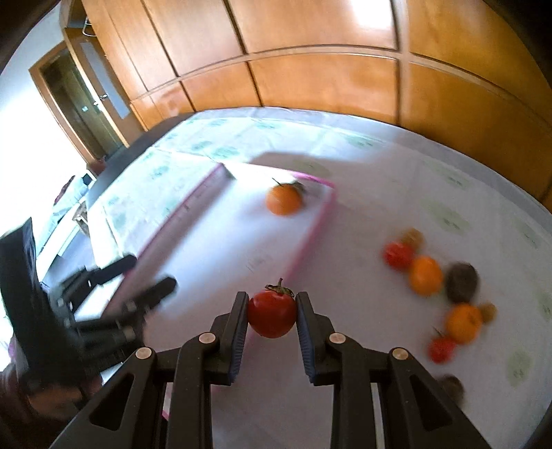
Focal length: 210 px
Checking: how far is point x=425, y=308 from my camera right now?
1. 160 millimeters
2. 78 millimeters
1.
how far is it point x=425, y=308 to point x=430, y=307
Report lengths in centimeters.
0.6 centimeters.
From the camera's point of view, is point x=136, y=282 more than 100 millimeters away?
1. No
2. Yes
2.
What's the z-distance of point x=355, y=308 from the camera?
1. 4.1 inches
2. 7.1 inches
2.
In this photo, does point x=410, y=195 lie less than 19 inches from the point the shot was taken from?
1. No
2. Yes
2.
